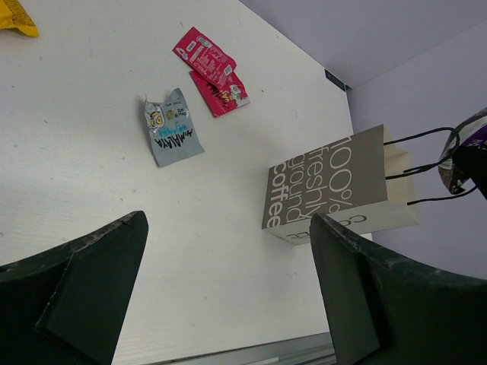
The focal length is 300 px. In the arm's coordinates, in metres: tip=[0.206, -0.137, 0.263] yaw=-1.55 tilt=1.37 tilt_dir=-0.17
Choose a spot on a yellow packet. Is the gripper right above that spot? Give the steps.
Yellow packet: pixel (14, 17)
Spot straight below the gripper: (75, 268)
Error right in the picture: about -0.124 m
Error up in the picture: about 0.260 m
Picture right, in the arm's axes = (cos(yaw), sin(yaw)) = (cos(-1.55), sin(-1.55)) = (0.021, -1.000)
Picture up, in the arm's axes = (-sin(yaw), cos(yaw)) = (1.000, 0.021)
Move = error right * picture right + error up * picture up = -0.124 * (0.021, -1.000) + 0.260 * (1.000, 0.021) = (0.257, 0.129) m
New position = tip + move = (0.206, -0.137) + (0.257, 0.129) = (0.463, -0.008) m
Length of the move = sqrt(0.257^2 + 0.129^2) = 0.288 m
Lined up (within 0.02 m)? 0.288 >= 0.02, so no
